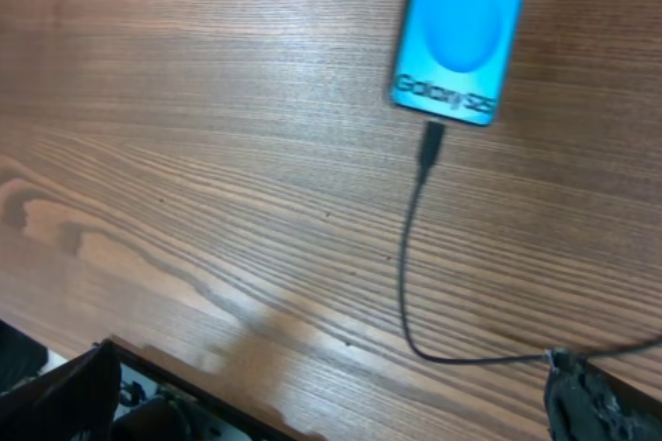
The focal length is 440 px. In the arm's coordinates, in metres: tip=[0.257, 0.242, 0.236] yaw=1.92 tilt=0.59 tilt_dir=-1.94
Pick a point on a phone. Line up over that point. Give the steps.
Phone: pixel (464, 4)
Spot straight below the gripper: (490, 241)
Offset right in the image ≈ -0.003 m
Offset up in the image ≈ 0.130 m
Image right, in the arm's axes = (cos(yaw), sin(yaw)) = (cos(1.92), sin(1.92)) = (-0.342, 0.940)
Image up, in the arm's axes = (-sin(yaw), cos(yaw)) = (-0.940, -0.342)
Move = offset right × image right + offset up × image up = -0.003 × (-0.342, 0.940) + 0.130 × (-0.940, -0.342) = (-0.121, -0.047) m
New position = tip + move = (0.257, 0.242) + (-0.121, -0.047) = (0.136, 0.195) m
Length of the move = √((-0.121)² + (-0.047)²) = 0.130 m
Already lined up (within 0.02 m)? 0.130 ≥ 0.02, so no
